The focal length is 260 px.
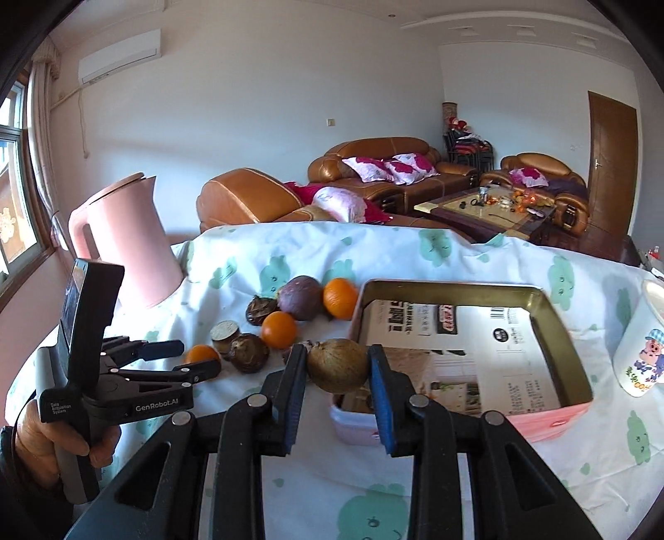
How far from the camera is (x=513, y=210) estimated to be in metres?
1.429

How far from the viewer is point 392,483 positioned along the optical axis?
13.1cm

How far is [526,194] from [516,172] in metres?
1.413

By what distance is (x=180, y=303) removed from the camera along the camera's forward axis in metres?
0.320

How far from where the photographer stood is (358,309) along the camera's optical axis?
23.2cm

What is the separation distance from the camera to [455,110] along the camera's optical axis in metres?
3.279

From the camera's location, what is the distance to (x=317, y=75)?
2.088 meters

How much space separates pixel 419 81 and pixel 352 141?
1.942 m

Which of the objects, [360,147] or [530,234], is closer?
[530,234]

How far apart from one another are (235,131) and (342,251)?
233.0cm

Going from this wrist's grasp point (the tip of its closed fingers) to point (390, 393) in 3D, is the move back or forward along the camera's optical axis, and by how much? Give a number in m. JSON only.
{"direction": "back", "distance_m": 0.048}

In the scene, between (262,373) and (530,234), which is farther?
(530,234)

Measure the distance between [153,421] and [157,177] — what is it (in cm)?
230.9

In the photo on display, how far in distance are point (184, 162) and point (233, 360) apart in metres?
2.302

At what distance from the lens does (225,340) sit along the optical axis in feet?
0.767

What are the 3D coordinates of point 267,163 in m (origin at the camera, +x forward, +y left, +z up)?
(2.263, 0.666, 1.221)

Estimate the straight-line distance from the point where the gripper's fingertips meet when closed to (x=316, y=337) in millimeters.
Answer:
135

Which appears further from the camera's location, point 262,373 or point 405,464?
point 262,373

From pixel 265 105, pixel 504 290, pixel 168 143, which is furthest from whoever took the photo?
pixel 265 105

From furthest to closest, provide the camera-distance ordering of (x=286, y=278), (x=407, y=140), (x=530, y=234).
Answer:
1. (x=407, y=140)
2. (x=530, y=234)
3. (x=286, y=278)

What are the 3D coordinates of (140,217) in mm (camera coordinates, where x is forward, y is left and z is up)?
(306, 308, 109)

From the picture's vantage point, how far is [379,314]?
26.7 cm

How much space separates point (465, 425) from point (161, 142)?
2.501 metres

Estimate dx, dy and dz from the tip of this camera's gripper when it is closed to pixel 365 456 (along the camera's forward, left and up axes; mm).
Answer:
(24, -21, -85)

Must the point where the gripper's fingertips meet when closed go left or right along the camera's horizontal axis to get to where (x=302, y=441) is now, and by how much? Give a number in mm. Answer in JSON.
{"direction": "left", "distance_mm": 26}

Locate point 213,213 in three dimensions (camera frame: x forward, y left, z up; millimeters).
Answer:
(1487, 790, 473)

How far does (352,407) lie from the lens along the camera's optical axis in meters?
0.186
